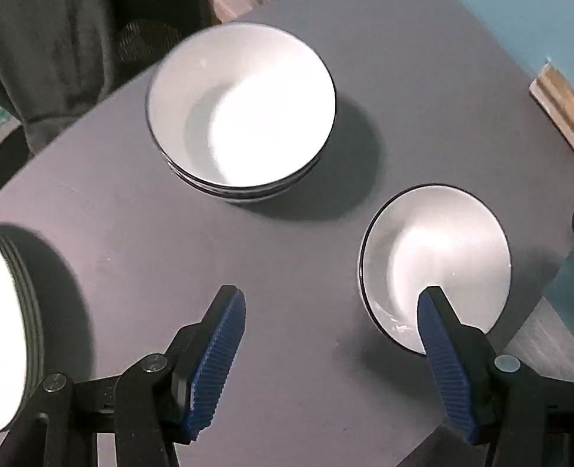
Could you estimate how far the grey counter near (x=273, y=273) is from the camera?
a: 61 millimetres
b: 248 millimetres
c: 123 millimetres
d: 30 millimetres
b

Which of these two is further from the camera: point (x=147, y=23), point (x=478, y=227)?
a: point (x=147, y=23)
b: point (x=478, y=227)
a

Please estimate how far point (x=76, y=174) lies from the grey counter near (x=273, y=273).
a: 297 millimetres
b: 171 millimetres
c: 518 millimetres
b

Guess how far point (x=76, y=174) is from the lens.
a: 127 millimetres
b: 245 millimetres
b

Report the point-to-point distance between point (x=164, y=15) and point (x=478, y=227).
a: 201 millimetres
b: 357 millimetres
b

Give me the depth of point (x=555, y=234).
a: 127 millimetres
b: 587 millimetres
c: 273 millimetres
c

Figure out whether point (x=304, y=227) or point (x=164, y=15) is nearer the camera.
a: point (x=164, y=15)
b: point (x=304, y=227)
b

Depth reading at point (x=221, y=436)?
a: 225 millimetres
b: 446 millimetres
a

